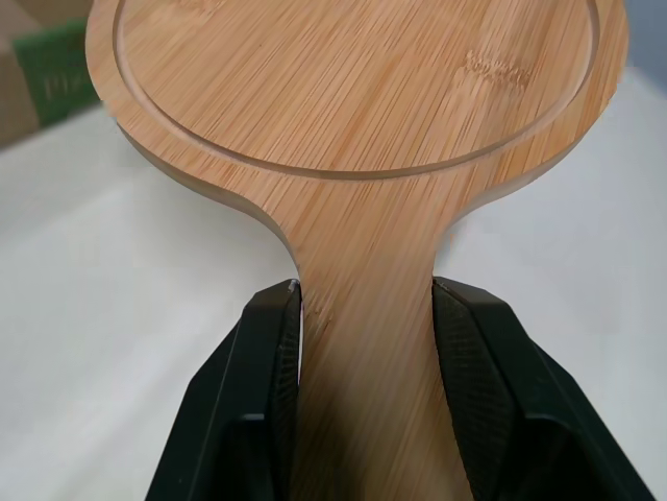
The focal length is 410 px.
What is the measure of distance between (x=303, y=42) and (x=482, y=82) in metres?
0.059

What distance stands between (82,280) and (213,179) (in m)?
0.109

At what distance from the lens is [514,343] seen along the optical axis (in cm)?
6.7

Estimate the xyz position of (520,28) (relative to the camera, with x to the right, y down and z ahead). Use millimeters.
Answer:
(64, -76, 135)

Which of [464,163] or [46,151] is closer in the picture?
[464,163]

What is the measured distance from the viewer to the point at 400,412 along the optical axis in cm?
8.5

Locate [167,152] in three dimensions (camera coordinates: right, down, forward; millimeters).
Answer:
(-48, -29, 118)

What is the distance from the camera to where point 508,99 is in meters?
0.122

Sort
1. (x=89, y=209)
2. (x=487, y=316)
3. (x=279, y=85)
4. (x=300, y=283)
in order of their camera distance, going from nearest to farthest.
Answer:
(x=487, y=316) < (x=300, y=283) < (x=279, y=85) < (x=89, y=209)

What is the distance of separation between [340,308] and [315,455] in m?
0.031

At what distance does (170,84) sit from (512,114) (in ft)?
0.348

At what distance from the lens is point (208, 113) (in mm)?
122

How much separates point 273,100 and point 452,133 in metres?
0.054

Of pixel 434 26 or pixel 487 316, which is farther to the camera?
pixel 434 26

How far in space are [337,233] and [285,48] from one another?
0.234 feet

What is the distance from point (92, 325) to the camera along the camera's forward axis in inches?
6.82

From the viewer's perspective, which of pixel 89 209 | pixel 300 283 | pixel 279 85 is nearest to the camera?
pixel 300 283

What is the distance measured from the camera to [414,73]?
12.7cm

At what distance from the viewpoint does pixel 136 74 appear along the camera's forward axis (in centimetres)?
13.1

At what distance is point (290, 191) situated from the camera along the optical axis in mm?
110

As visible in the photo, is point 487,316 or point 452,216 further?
point 452,216

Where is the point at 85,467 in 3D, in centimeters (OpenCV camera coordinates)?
(-9.3, 8.1, 15.1)

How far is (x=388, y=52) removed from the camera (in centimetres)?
13.2
